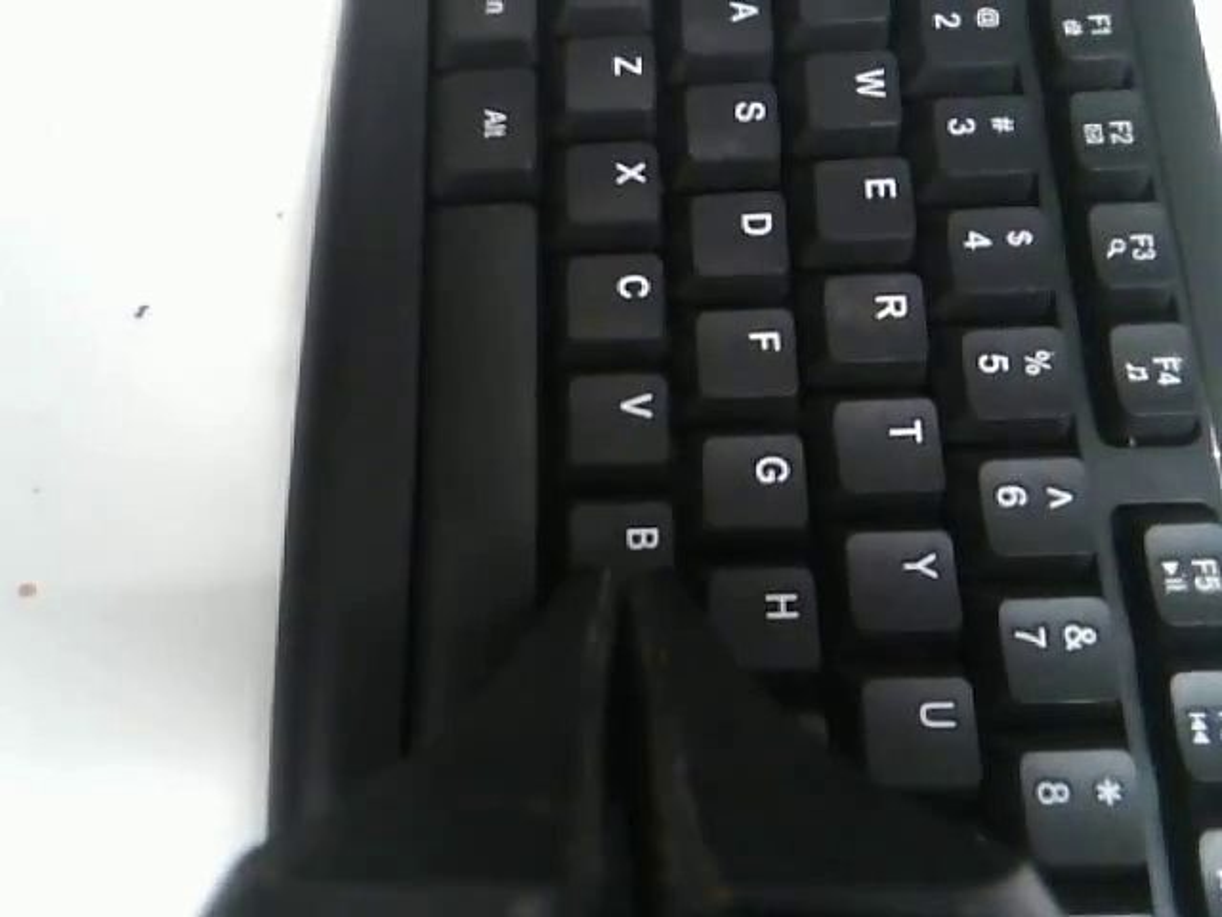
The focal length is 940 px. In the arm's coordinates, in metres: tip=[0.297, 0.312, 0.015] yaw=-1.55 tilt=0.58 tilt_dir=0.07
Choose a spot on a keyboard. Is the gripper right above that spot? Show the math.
Keyboard: at (799, 304)
Spot straight below the gripper: (622, 681)
Offset right in the picture ≈ 0.027 m
Offset up in the picture ≈ 0.055 m
Picture right, in the arm's axes = (cos(yaw), sin(yaw)) = (cos(-1.55), sin(-1.55)) = (0.021, -1.000)
Picture up, in the arm's axes = (-sin(yaw), cos(yaw)) = (1.000, 0.021)
Move = offset right × picture right + offset up × picture up = 0.027 × (0.021, -1.000) + 0.055 × (1.000, 0.021) = (0.056, -0.026) m
New position = tip + move = (0.297, 0.312) + (0.056, -0.026) = (0.353, 0.286) m
Length of the move = √(0.056² + (-0.026)²) = 0.062 m
Lined up (within 0.02 m)? 0.062 ≥ 0.02, so no
